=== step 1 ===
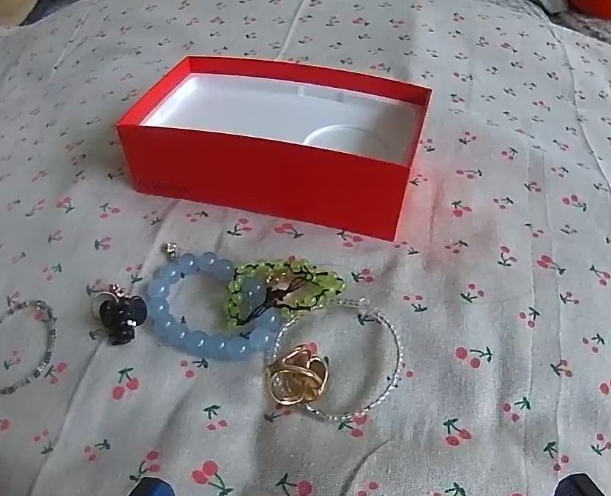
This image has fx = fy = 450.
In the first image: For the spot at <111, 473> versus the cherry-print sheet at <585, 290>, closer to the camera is the spot at <111, 473>.
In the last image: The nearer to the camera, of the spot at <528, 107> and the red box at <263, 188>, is the red box at <263, 188>.
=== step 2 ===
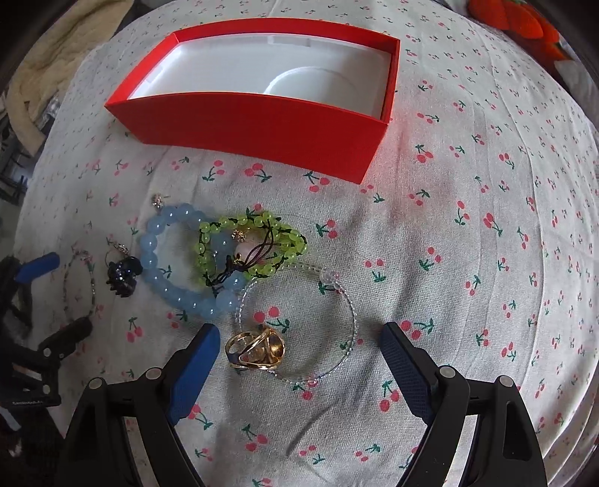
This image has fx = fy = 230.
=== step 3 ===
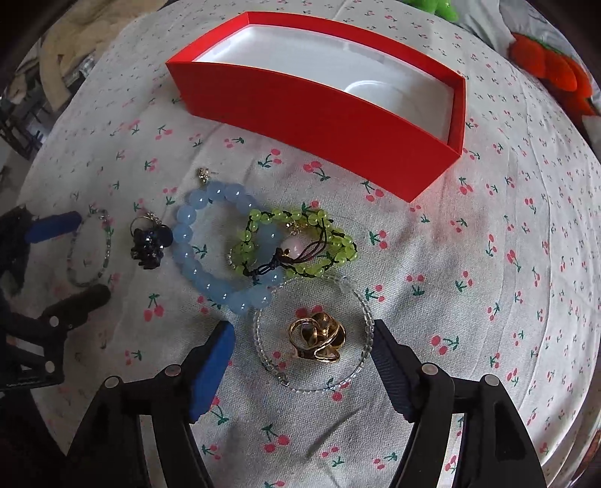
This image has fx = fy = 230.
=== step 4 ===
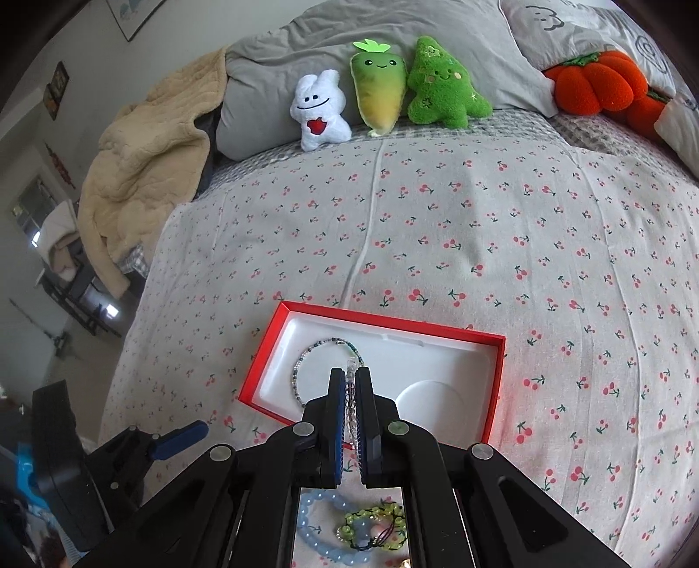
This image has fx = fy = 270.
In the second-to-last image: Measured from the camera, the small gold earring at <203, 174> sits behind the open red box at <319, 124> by 22 mm.
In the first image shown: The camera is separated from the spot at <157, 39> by 454 mm.
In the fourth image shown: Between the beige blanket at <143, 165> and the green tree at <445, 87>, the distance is 869 mm.
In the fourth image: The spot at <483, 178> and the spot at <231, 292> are 350 mm apart.
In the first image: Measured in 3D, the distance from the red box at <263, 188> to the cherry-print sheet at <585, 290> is 195 mm.
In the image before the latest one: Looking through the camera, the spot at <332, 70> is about 107 mm away.
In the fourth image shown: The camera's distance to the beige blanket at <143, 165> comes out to 581 mm.
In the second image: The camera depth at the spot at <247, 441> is 95 mm.
